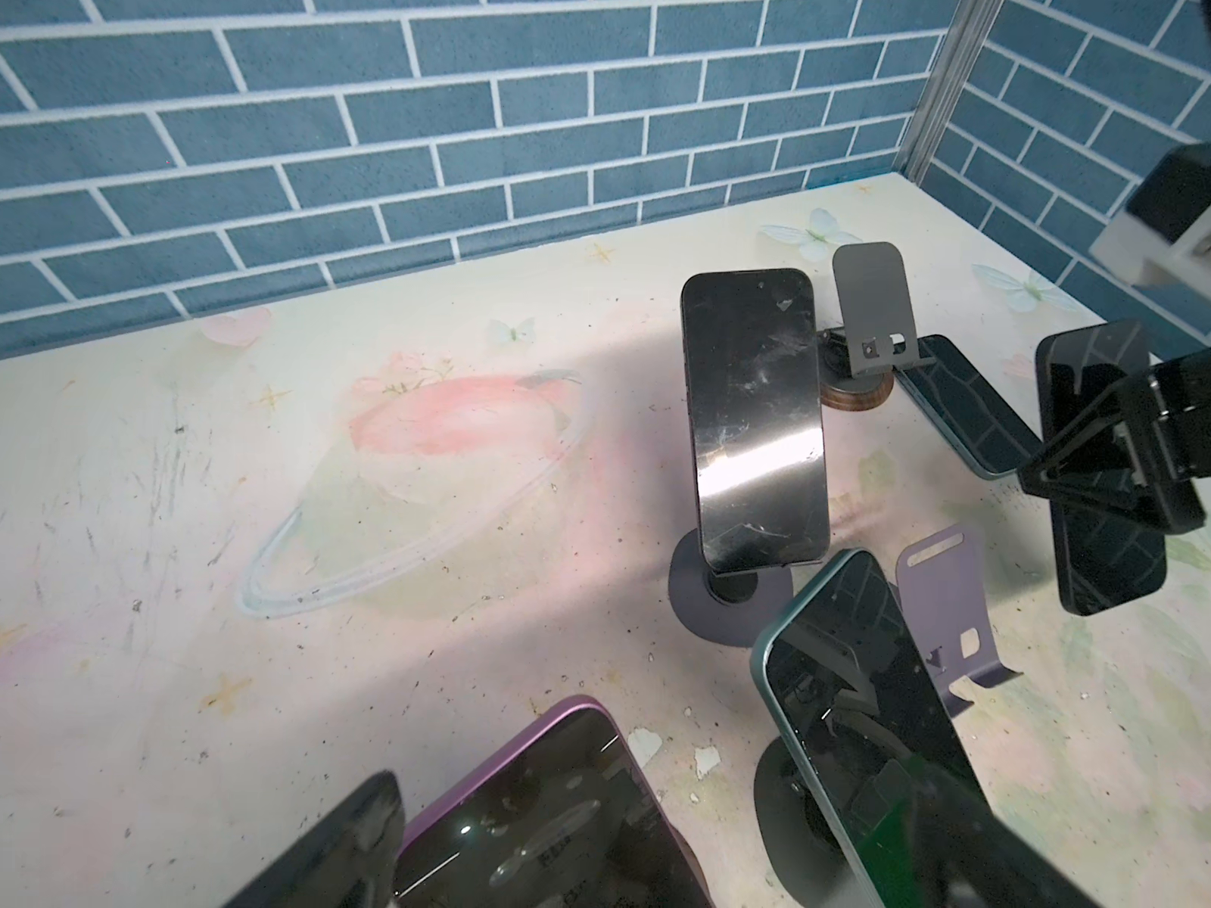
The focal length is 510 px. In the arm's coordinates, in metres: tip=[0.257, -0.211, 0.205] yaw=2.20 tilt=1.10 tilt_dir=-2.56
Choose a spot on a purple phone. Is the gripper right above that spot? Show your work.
Purple phone: at (549, 810)
Spot straight below the gripper: (619, 837)
Error right in the image: about -0.021 m
Error up in the image: about 0.004 m
Image right, in the arm's axes = (cos(yaw), sin(yaw)) = (cos(2.20), sin(2.20)) = (-0.589, 0.808)
Image up, in the arm's axes = (-sin(yaw), cos(yaw)) = (-0.808, -0.589)
Move = error right * image right + error up * image up = -0.021 * (-0.589, 0.808) + 0.004 * (-0.808, -0.589) = (0.009, -0.019) m
New position = tip + move = (0.257, -0.211) + (0.009, -0.019) = (0.266, -0.230) m
Distance to move = sqrt(0.009^2 + (-0.019)^2) = 0.021 m
Lined up (within 0.02 m)? 0.021 >= 0.02, so no
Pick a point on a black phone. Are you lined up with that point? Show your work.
Black phone: at (1106, 558)
Spot straight below the gripper: (619, 837)
Error right in the image: about 0.259 m
Error up in the image: about 0.118 m
Image right, in the arm's axes = (cos(yaw), sin(yaw)) = (cos(2.20), sin(2.20)) = (-0.589, 0.808)
Image up, in the arm's axes = (-sin(yaw), cos(yaw)) = (-0.808, -0.589)
Move = error right * image right + error up * image up = 0.259 * (-0.589, 0.808) + 0.118 * (-0.808, -0.589) = (-0.248, 0.140) m
New position = tip + move = (0.257, -0.211) + (-0.248, 0.140) = (0.009, -0.071) m
Distance to move = sqrt((-0.248)^2 + 0.140^2) = 0.285 m
Lined up (within 0.02 m)? 0.285 >= 0.02, so no
